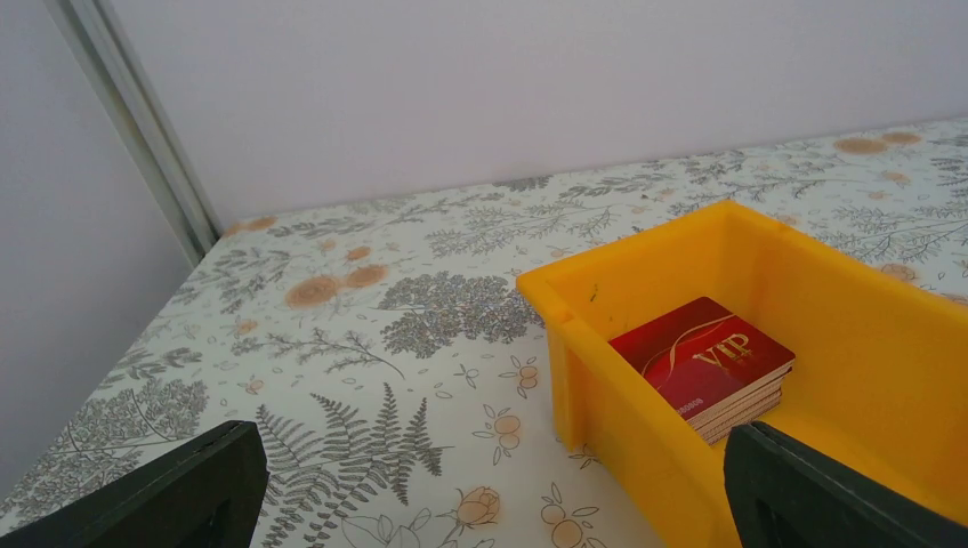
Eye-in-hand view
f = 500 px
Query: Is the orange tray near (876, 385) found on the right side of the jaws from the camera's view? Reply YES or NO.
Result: YES.
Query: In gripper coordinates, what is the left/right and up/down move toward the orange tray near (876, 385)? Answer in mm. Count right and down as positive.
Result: 150, 49
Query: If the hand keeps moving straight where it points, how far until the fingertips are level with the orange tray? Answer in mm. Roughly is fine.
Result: 85
